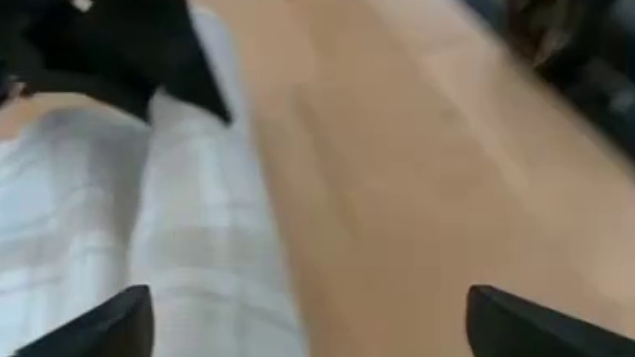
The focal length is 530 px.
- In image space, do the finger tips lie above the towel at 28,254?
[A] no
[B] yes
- A
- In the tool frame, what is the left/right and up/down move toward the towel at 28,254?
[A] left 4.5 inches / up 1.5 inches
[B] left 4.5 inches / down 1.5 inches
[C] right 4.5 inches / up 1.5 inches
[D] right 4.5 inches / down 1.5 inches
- B
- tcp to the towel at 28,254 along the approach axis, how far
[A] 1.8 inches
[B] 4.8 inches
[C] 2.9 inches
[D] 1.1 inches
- B
